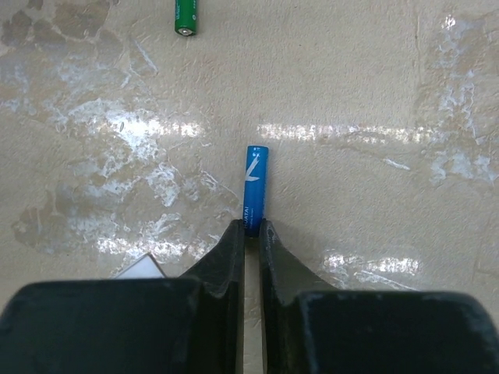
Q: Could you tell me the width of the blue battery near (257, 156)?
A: 1.0 centimeters.
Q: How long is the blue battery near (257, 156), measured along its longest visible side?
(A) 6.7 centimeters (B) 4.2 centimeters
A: (B) 4.2 centimeters
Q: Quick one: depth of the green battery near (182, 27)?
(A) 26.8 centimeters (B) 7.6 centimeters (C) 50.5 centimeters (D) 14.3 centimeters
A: (D) 14.3 centimeters
